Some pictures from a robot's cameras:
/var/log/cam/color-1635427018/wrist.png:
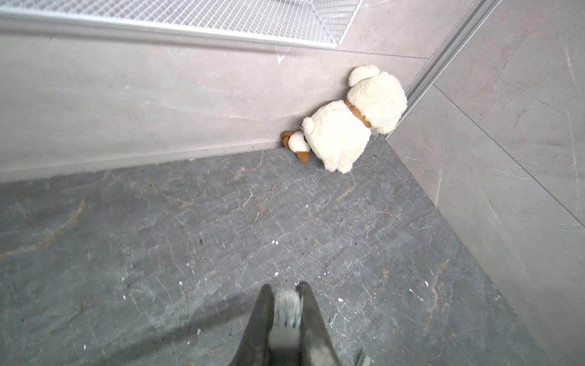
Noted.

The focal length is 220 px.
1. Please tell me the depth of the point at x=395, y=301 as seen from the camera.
44.1 cm
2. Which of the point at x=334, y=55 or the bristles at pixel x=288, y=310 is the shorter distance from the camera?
The bristles at pixel x=288, y=310
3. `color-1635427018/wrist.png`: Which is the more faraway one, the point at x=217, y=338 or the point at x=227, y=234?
The point at x=227, y=234
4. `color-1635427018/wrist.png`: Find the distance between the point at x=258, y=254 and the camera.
40.7 cm
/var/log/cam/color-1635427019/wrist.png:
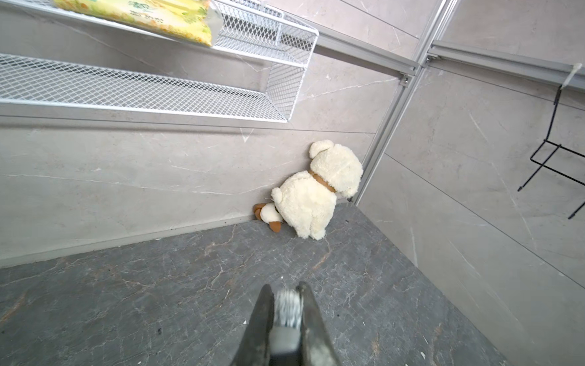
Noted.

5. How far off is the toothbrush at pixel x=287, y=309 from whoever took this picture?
7.4 cm
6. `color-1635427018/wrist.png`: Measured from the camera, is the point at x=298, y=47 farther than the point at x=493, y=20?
No
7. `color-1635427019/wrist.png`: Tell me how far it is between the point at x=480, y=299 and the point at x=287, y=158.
56.4 cm
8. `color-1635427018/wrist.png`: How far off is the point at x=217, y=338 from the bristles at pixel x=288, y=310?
32.1 cm
